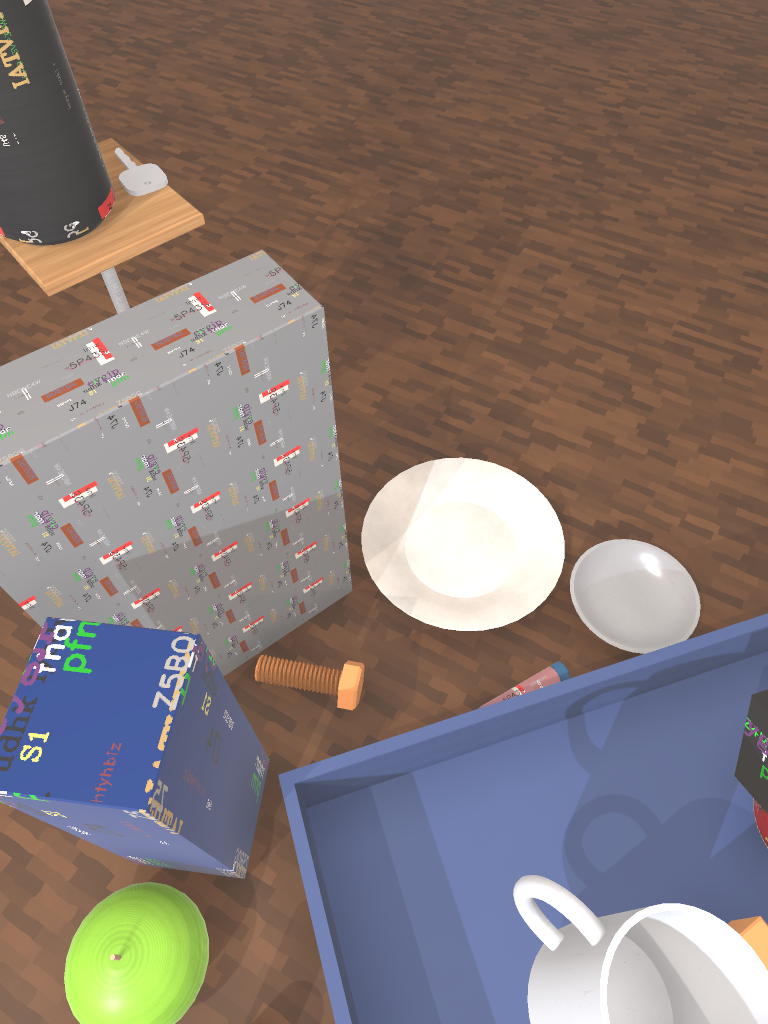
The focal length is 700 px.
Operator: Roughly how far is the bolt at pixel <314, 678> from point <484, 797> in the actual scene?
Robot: about 5.6 inches
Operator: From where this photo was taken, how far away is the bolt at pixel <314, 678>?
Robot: about 19.9 inches
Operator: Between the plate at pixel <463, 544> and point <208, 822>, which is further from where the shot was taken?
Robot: the plate at pixel <463, 544>
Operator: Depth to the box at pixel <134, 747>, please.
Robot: about 11.3 inches
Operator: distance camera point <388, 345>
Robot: about 28.6 inches
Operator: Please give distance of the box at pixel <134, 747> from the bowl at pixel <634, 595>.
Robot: about 16.1 inches
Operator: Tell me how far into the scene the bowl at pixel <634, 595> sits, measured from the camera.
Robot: about 22.0 inches
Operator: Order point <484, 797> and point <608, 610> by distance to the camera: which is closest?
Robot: point <484, 797>
